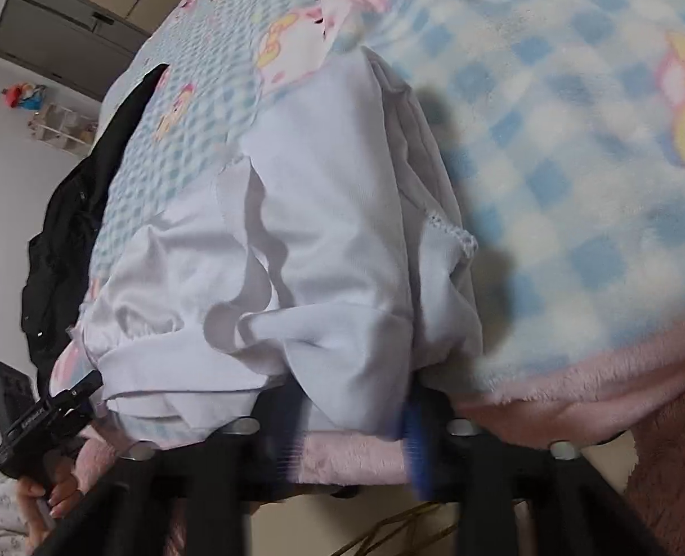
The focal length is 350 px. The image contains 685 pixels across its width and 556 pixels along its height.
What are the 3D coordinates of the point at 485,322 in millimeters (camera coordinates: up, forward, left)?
(-14, 103, -45)

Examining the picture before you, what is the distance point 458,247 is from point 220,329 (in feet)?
0.27

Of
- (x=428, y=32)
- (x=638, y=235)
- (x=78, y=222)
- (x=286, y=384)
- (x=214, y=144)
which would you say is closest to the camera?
(x=638, y=235)

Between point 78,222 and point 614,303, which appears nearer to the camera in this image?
point 614,303

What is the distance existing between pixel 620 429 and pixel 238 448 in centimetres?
11.6

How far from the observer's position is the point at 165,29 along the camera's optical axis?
0.87 m

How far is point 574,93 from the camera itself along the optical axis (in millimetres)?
86

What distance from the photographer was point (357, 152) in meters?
0.10

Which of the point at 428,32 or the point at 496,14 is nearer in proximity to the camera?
the point at 496,14

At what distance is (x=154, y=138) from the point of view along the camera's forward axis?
1.499ft

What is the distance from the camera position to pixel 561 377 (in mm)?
85

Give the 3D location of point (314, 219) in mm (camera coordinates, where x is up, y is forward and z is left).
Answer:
(17, 98, 8)

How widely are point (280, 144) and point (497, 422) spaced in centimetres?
11.8

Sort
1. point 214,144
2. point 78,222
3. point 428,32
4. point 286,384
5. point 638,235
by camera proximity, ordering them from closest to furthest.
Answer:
1. point 638,235
2. point 286,384
3. point 428,32
4. point 214,144
5. point 78,222

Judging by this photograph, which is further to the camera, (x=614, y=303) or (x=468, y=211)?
(x=468, y=211)

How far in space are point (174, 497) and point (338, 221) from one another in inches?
3.37

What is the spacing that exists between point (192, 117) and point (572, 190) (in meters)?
0.38

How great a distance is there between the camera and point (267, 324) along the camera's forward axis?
10.4 cm

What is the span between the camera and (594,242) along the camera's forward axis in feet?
0.27

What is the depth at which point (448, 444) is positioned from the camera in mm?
73

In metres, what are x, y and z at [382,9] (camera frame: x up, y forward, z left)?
(0.168, 0.169, -0.025)

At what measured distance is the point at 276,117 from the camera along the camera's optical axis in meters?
0.11

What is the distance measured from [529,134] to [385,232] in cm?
6.3
